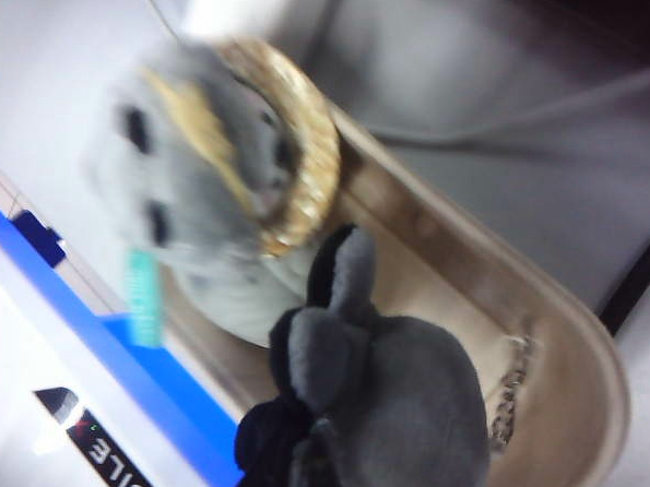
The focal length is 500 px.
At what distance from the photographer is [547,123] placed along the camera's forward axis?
6.97 inches

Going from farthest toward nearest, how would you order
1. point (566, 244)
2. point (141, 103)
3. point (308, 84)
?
point (566, 244)
point (308, 84)
point (141, 103)

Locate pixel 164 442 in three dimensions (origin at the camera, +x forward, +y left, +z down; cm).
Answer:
(27.7, 8.8, 10.9)

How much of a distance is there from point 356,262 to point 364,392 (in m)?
0.04

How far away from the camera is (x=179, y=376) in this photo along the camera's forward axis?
284 millimetres

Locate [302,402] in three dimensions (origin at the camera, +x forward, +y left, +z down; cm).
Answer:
(10.1, 0.5, 3.2)

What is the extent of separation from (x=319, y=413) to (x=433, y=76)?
144 millimetres

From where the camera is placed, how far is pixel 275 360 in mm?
106

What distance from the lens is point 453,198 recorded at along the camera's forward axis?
0.640ft

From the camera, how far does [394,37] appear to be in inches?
7.89

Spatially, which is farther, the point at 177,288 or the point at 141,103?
the point at 177,288

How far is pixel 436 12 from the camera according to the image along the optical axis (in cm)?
19.2

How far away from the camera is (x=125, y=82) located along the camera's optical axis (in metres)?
0.13

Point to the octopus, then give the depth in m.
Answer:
(389, 411), 0.109 m

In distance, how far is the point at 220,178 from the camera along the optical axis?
0.451 feet

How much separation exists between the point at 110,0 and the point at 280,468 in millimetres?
270

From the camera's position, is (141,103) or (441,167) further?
(441,167)

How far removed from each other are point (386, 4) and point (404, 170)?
8.9 cm
